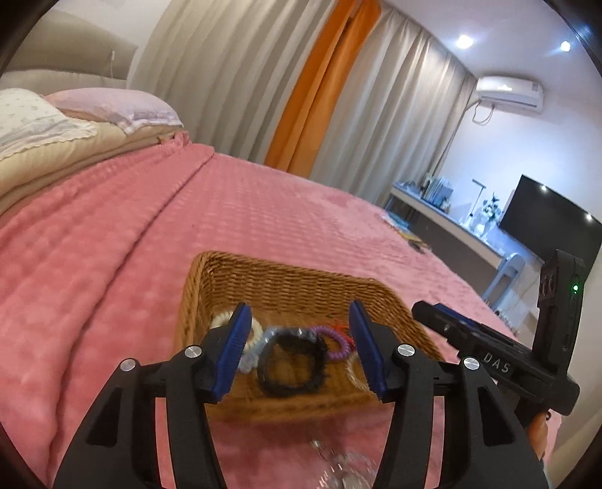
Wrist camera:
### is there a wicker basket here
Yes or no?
yes

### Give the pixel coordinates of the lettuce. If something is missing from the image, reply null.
null

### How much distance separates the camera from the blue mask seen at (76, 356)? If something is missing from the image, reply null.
null

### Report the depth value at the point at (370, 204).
roughly 142.7 cm

